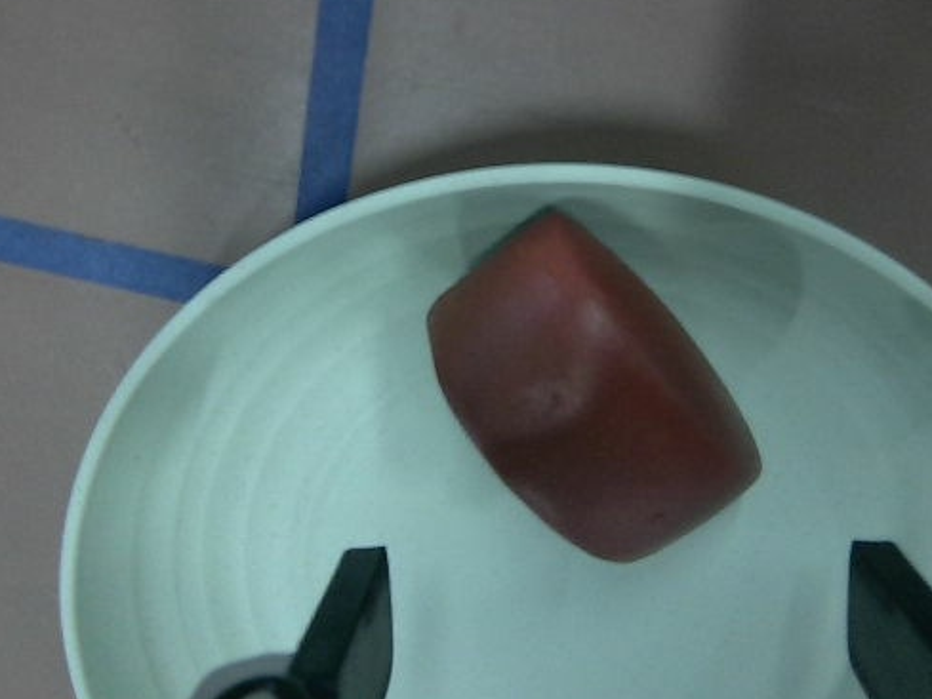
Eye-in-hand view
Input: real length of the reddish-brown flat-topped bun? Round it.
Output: I'd put the reddish-brown flat-topped bun at 0.06 meters.
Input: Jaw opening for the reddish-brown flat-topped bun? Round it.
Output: Something like 0.04 meters.
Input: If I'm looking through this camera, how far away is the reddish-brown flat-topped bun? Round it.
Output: I'd estimate 0.14 meters.
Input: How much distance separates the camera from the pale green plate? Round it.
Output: Around 0.19 meters.
